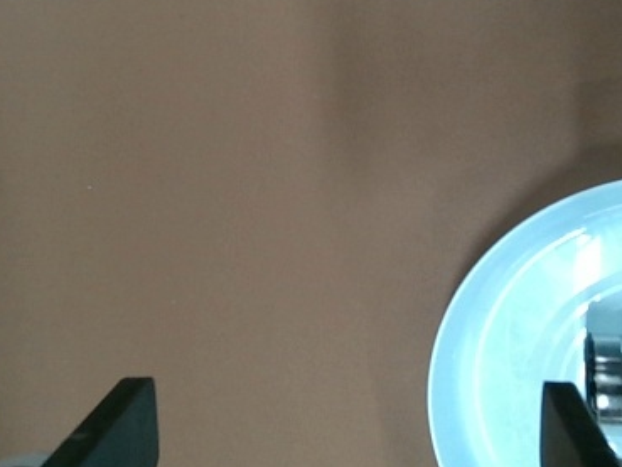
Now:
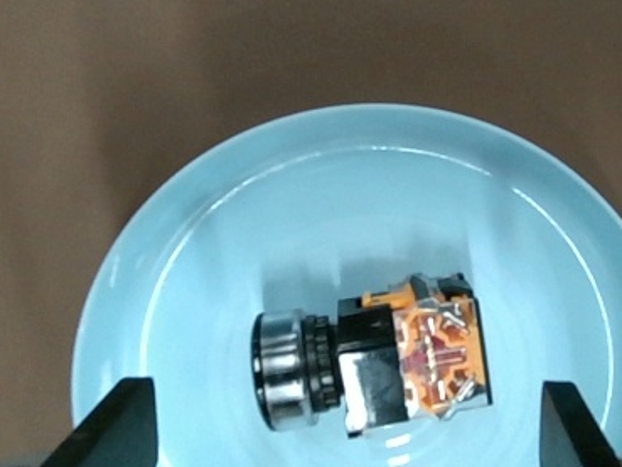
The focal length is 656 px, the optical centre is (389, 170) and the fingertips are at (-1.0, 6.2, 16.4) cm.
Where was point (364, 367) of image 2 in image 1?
out of view
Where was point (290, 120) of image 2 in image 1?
out of view
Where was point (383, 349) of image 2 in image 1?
out of view
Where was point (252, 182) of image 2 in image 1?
[592, 225]
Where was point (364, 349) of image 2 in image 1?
out of view
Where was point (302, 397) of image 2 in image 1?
out of view
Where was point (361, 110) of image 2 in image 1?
out of view
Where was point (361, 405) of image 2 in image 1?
out of view
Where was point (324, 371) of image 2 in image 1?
out of view
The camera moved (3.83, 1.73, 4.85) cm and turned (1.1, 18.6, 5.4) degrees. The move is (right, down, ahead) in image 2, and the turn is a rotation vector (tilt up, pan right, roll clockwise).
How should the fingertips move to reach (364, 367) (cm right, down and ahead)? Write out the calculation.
In image 1: out of view, so can't triangulate
Estimated depth ≈ 18.5 cm
Right of the camera = (x - centre x) × depth / focal length = (364 - 389) × 18.5 / 656 = -0.7 cm
Down from the camera = (y - centre y) × depth / focal length = (367 - 170) × 18.5 / 656 = 5.6 cm
From the fingertips = (right, down, depth) - fingertips = (-0.7, 5.6, 18.5) - (-1.0, 6.2, 16.4) = (0.3, -0.6, 2.1) cm
Between the fingers? no
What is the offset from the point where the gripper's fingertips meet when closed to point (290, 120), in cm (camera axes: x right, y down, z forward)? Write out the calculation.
In image 1: out of view, so can't triangulate
Estimated depth ≈ 18.7 cm
Right of the camera = (x - centre x) × depth / focal length = (290 - 389) × 18.7 / 656 = -2.8 cm
Down from the camera = (y - centre y) × depth / focal length = (120 - 170) × 18.7 / 656 = -1.4 cm
From the fingertips = (right, down, depth) - fingertips = (-2.8, -1.4, 18.7) - (-1.0, 6.2, 16.4) = (-1.8, -7.6, 2.3) cm
Between the fingers? no
